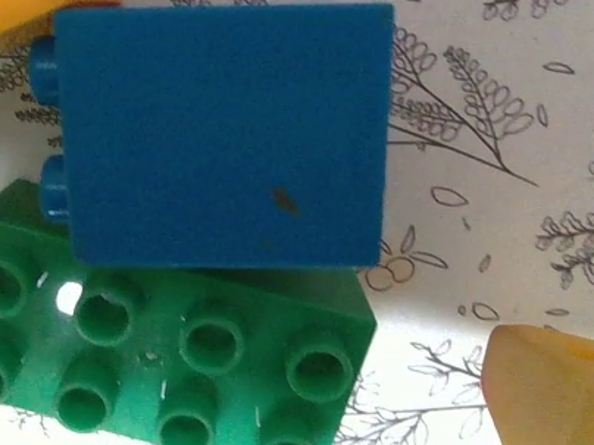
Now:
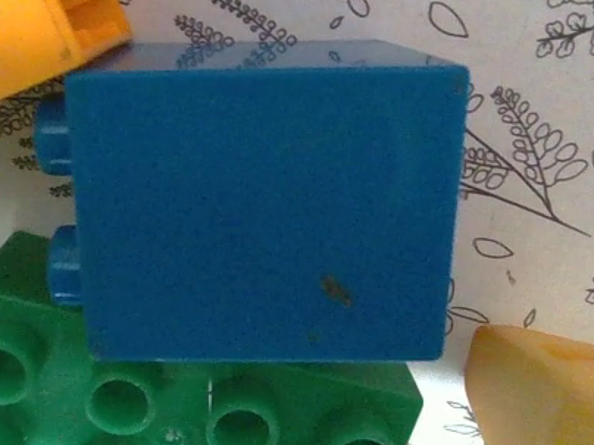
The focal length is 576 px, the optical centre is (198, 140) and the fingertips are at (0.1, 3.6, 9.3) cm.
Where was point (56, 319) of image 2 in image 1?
[49, 244]
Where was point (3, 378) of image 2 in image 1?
[2, 297]
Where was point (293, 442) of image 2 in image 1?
[259, 358]
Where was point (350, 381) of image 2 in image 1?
[309, 304]
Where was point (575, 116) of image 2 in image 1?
[520, 74]
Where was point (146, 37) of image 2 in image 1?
[132, 1]
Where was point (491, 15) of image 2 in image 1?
out of view
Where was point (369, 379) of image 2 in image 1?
[326, 302]
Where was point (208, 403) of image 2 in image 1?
[182, 321]
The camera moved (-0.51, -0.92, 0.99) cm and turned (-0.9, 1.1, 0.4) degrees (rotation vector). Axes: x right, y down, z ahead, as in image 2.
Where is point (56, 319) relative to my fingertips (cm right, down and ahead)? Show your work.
Match in image 1: (49, 244)
Lens distortion: small
Without the rotation = (49, 244) rotated by (0.9, -1.1, -0.4) degrees = (38, 236)
Disparity in y = 236 - 319 = -83 px
Pixels from centre = 236 - 140 = 96 px
Depth = (focal length · move down - pixels from centre · move ahead) / disparity = (576 · (-0.92) - 96 · 0.99) / (-83) = (-529.92 - 95.04) / (-83) = -624.96 / (-83) = 7.5 cm
Right of the camera = (x - centre x) · depth / focal length = (56 - 198) · 7.5 / 576 = -1.8 cm
Down from the camera = (y - centre y) · depth / focal length = (319 - 140) · 7.5 / 576 = 2.3 cm
Offset = (right, down, depth) - fingertips = (-1.8, 2.3, 7.5) - (0.1, 3.6, 9.3) = (-1.9, -1.3, -1.8) cm
Between the fingers? no
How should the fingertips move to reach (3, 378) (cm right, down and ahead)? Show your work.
Match in image 1: (2, 297)
Lens distortion: small
Without the rotation = (2, 297) rotated by (0.9, -1.1, -0.4) degrees = (-8, 290)
Disparity in y = 290 - 378 = -88 px
Pixels from centre = 290 - 140 = 150 px
Depth = (focal length · move down - pixels from centre · move ahead) / disparity = (576 · (-0.92) - 150 · 0.99) / (-88) = (-529.92 - 148.5) / (-88) = -678.42 / (-88) = 7.7 cm
Right of the camera = (x - centre x) · depth / focal length = (3 - 198) · 7.7 / 576 = -2.6 cm
Down from the camera = (y - centre y) · depth / focal length = (378 - 140) · 7.7 / 576 = 3.2 cm
Offset = (right, down, depth) - fingertips = (-2.6, 3.2, 7.7) - (0.1, 3.6, 9.3) = (-2.7, -0.4, -1.6) cm
Between the fingers? maybe
